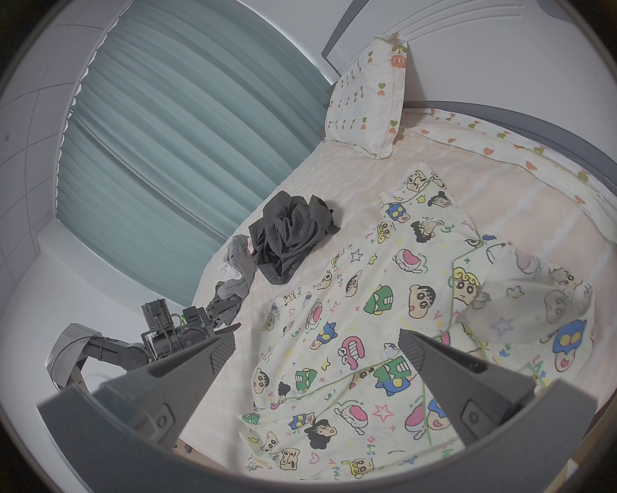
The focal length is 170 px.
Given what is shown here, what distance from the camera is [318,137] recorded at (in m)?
1.372

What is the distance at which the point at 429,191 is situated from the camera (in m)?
0.294

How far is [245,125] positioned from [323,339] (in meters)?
1.510

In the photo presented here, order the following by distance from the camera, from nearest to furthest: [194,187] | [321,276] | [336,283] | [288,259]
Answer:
[336,283] < [321,276] < [288,259] < [194,187]

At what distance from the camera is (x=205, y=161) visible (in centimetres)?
126.0

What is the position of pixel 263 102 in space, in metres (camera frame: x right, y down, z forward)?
(-0.353, -1.116, 1.097)

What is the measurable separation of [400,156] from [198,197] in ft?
5.407

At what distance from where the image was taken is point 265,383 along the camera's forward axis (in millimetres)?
293

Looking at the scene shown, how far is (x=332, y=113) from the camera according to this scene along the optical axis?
79.4 centimetres

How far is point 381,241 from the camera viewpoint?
0.305m

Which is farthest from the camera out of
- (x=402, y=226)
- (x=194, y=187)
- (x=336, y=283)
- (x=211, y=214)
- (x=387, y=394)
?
(x=211, y=214)

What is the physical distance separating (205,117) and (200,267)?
1.584 meters

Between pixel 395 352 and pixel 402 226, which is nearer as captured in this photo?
pixel 395 352

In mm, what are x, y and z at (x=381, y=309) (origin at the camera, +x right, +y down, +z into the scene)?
(108, 93, 237)

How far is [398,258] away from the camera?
0.850 feet

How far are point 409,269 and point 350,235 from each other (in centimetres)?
17.6

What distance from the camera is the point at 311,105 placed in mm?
1200

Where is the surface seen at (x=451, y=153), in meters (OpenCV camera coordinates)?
(0.327, -0.213, 0.298)

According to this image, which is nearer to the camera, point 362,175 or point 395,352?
point 395,352

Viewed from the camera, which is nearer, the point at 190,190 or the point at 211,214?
the point at 190,190

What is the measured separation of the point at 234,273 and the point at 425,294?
63.4cm

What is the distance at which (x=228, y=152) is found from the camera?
1.258 m

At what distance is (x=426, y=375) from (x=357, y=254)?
0.934ft
